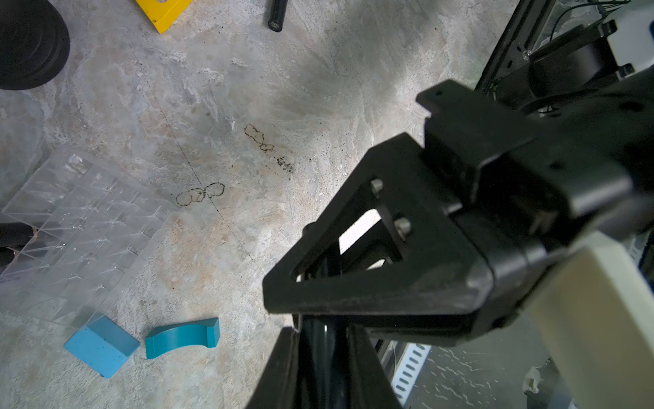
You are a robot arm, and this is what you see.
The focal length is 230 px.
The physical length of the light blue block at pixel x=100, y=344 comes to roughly 5.6 centimeters.
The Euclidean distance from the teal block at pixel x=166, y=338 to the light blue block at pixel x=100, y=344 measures 6.1 centimeters.
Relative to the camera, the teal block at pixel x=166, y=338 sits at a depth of 27.5 centimeters.
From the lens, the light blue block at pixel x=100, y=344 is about 25.0 centimeters away.
